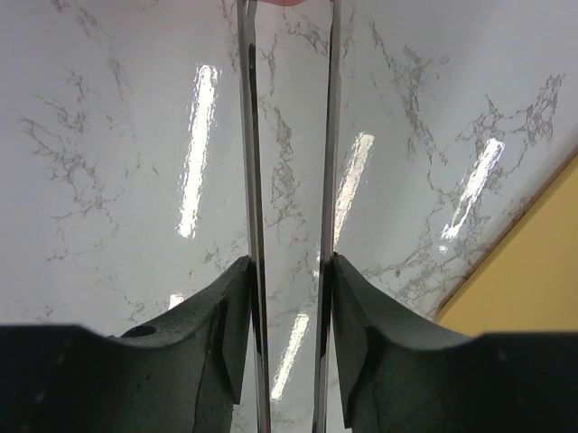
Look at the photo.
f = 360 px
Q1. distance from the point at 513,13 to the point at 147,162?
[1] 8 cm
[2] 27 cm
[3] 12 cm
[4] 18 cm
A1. 2

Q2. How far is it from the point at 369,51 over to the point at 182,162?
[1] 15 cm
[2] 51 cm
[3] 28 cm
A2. 1

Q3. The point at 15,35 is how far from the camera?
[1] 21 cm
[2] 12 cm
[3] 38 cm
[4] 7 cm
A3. 1

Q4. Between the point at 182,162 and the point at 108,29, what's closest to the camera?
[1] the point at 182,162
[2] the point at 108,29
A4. 2

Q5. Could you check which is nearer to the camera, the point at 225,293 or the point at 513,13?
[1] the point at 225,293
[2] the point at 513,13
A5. 1

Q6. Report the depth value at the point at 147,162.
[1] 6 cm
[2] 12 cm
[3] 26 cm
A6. 3

